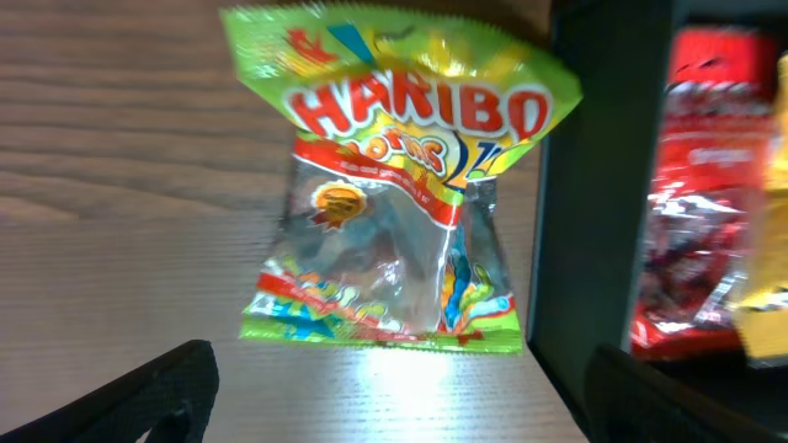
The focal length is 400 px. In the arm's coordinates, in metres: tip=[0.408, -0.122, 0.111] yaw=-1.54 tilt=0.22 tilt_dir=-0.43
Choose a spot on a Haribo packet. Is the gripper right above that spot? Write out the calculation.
Haribo packet: at (420, 99)
Spot straight below the gripper: (375, 244)
Offset right in the image ≈ 0.017 m
Offset up in the image ≈ 0.064 m
Image right, in the arm's axes = (cos(yaw), sin(yaw)) = (cos(-1.54), sin(-1.54)) = (0.031, -1.000)
Image up, in the arm's axes = (-sin(yaw), cos(yaw)) = (1.000, 0.031)
Move = offset right · image right + offset up · image up = 0.017 · (0.031, -1.000) + 0.064 · (1.000, 0.031) = (0.065, -0.015) m
Target = tip + move = (0.408, -0.122) + (0.065, -0.015) = (0.473, -0.137) m
Length of the move = √(0.065² + (-0.015)²) = 0.067 m
Lined up (within 0.02 m)? 0.067 ≥ 0.02, so no
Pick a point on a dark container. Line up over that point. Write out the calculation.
Dark container: at (613, 35)
Spot straight below the gripper: (375, 244)
Offset right in the image ≈ 0.087 m
Offset up in the image ≈ 0.086 m
Image right, in the arm's axes = (cos(yaw), sin(yaw)) = (cos(-1.54), sin(-1.54)) = (0.031, -1.000)
Image up, in the arm's axes = (-sin(yaw), cos(yaw)) = (1.000, 0.031)
Move = offset right · image right + offset up · image up = 0.087 · (0.031, -1.000) + 0.086 · (1.000, 0.031) = (0.089, -0.084) m
Target = tip + move = (0.408, -0.122) + (0.089, -0.084) = (0.497, -0.206) m
Length of the move = √(0.089² + (-0.084)²) = 0.122 m
Lined up before moving (within 0.02 m)? 0.122 ≥ 0.02, so no
